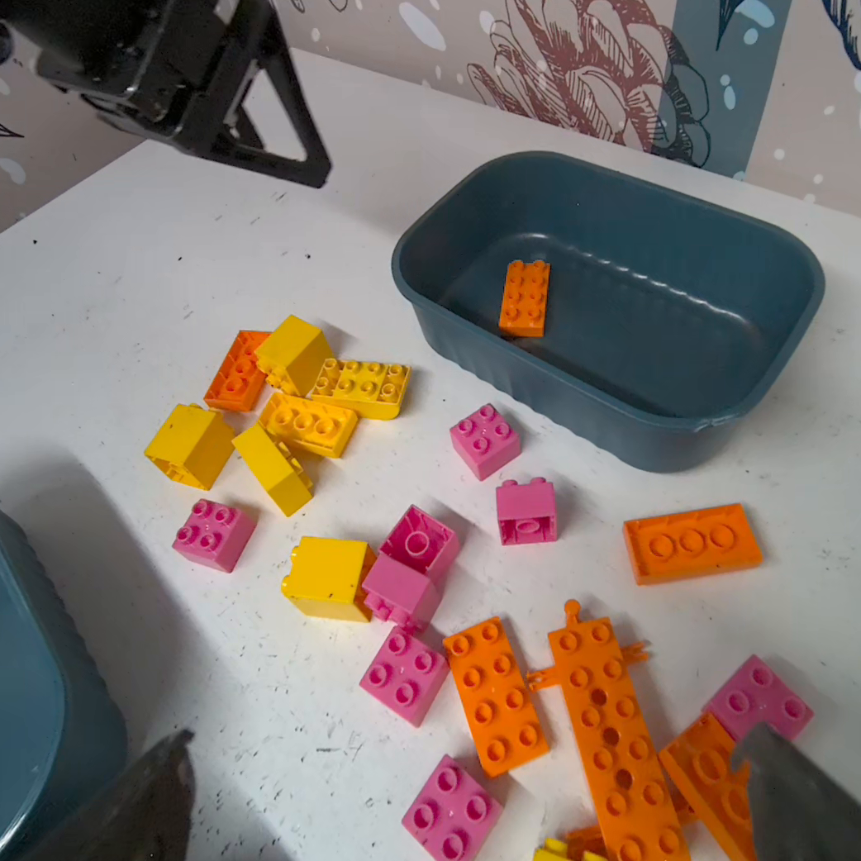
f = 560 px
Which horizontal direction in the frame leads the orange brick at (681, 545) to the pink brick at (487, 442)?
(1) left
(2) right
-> 1
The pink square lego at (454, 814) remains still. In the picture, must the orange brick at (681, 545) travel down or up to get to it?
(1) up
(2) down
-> 2
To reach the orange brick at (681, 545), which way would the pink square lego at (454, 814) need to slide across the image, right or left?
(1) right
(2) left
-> 1
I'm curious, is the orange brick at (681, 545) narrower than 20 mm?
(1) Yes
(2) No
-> 2
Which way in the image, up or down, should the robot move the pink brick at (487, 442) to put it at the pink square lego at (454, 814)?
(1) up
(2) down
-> 2
